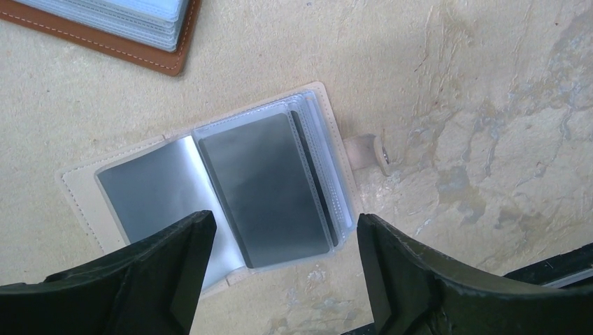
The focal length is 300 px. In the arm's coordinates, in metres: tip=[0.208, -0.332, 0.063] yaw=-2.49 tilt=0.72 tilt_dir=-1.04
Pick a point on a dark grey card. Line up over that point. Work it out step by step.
Dark grey card: pixel (268, 188)
Going straight down, the gripper lands at: (282, 204)
Gap right in the picture ≈ -0.008 m
Gap up in the picture ≈ 0.010 m
Picture right, in the arm's axes = (cos(yaw), sin(yaw)) = (cos(-2.49), sin(-2.49)) = (-0.795, -0.606)
Picture up, in the arm's axes = (-sin(yaw), cos(yaw)) = (0.606, -0.795)
Move = gap right × picture right + gap up × picture up = -0.008 × (-0.795, -0.606) + 0.010 × (0.606, -0.795) = (0.012, -0.003) m
New position = tip + move = (0.208, -0.332) + (0.012, -0.003) = (0.220, -0.335) m
Length of the move = √(0.012² + (-0.003)²) = 0.012 m
Lined up before moving (within 0.02 m)? 0.012 < 0.02, so yes
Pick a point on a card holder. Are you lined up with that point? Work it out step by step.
Card holder: pixel (324, 115)
Going straight down, the gripper lands at: (282, 204)
Gap right in the picture ≈ 0.028 m
Gap up in the picture ≈ 0.054 m
Picture right, in the arm's axes = (cos(yaw), sin(yaw)) = (cos(-2.49), sin(-2.49)) = (-0.795, -0.606)
Picture up, in the arm's axes = (-sin(yaw), cos(yaw)) = (0.606, -0.795)
Move = gap right × picture right + gap up × picture up = 0.028 × (-0.795, -0.606) + 0.054 × (0.606, -0.795) = (0.010, -0.060) m
New position = tip + move = (0.208, -0.332) + (0.010, -0.060) = (0.218, -0.392) m
Length of the move = √(0.010² + (-0.060)²) = 0.061 m
Lined up (within 0.02 m)? 0.061 ≥ 0.02, so no
